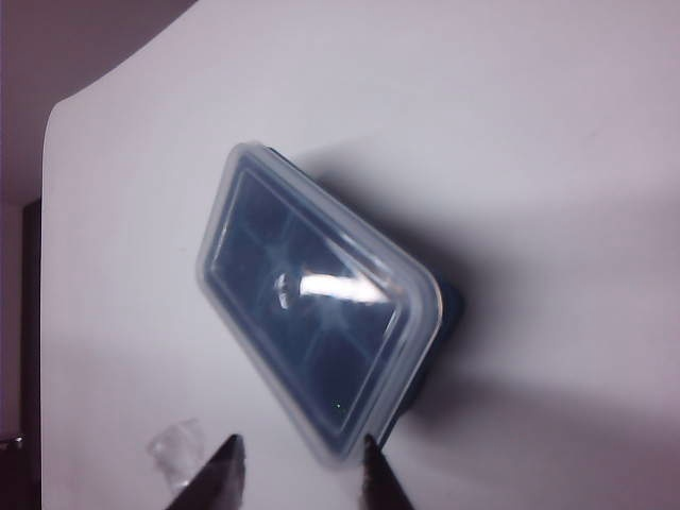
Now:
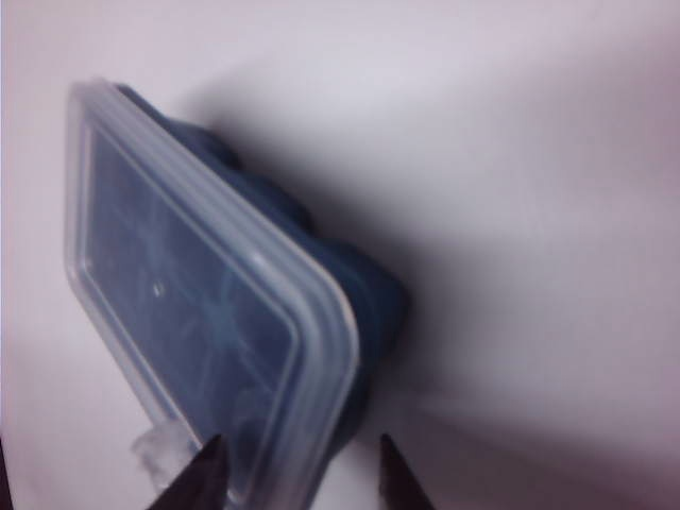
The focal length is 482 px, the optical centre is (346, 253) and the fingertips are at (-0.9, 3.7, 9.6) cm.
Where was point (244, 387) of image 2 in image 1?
[345, 354]
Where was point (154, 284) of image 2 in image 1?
[275, 283]
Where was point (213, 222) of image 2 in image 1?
[339, 233]
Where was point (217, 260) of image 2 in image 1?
[336, 261]
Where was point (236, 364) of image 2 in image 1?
[340, 339]
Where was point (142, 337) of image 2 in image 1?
[260, 321]
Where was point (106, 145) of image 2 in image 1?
[254, 183]
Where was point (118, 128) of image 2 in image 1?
[269, 169]
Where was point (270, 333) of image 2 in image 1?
[374, 313]
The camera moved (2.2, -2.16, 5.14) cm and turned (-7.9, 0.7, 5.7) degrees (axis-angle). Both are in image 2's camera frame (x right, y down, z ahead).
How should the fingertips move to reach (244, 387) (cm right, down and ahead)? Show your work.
Same point in image 1: (345, 354)
Lens distortion: small
With the camera's turn undone = (345, 354) rotated by (7.9, -0.7, -5.7) degrees = (346, 286)
Parallax in x = 346 − 244 = 102 px
Pixels from centre = 346 − 346 = 0 px
Depth = (focal length × move right − pixels from centre × move ahead) / parallax = (482 × 2.2 − 0 × 5.14) / 102 = (1060.4 − 0) / 102 = 1060.4 / 102 = 10.4 cm
Right of the camera = (x − centre x) × depth / focal length = (244 − 346) × 10.4 / 482 = -2.2 cm
Down from the camera = (y − centre y) × depth / focal length = (387 − 253) × 10.4 / 482 = 2.9 cm
From the fingertips = (right, down, depth) − fingertips = (-2.2, 2.9, 10.4) − (-0.9, 3.7, 9.6) = (-1.3, -0.8, 0.8) cm
If I closed now, would that point be between the fingertips? maybe
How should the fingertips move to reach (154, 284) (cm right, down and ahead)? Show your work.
Same point in image 1: (275, 283)
Lens distortion: small
With the camera's turn undone = (275, 283) rotated by (7.9, -0.7, -5.7) degrees = (269, 224)
Parallax in x = 269 − 154 = 115 px
Pixels from centre = 269 − 346 = -77 px
Depth = (focal length × move right − pixels from centre × move ahead) / parallax = (482 × 2.2 − (-77) × 5.14) / 115 = (1060.4 − (-395.78)) / 115 = 1456.18 / 115 = 12.7 cm
Right of the camera = (x − centre x) × depth / focal length = (154 − 346) × 12.7 / 482 = -5.1 cm
Down from the camera = (y − centre y) × depth / focal length = (284 − 253) × 12.7 / 482 = 0.8 cm
From the fingertips = (right, down, depth) − fingertips = (-5.1, 0.8, 12.7) − (-0.9, 3.7, 9.6) = (-4.2, -2.9, 3.1) cm
If I closed now, would that point be between the fingertips? no
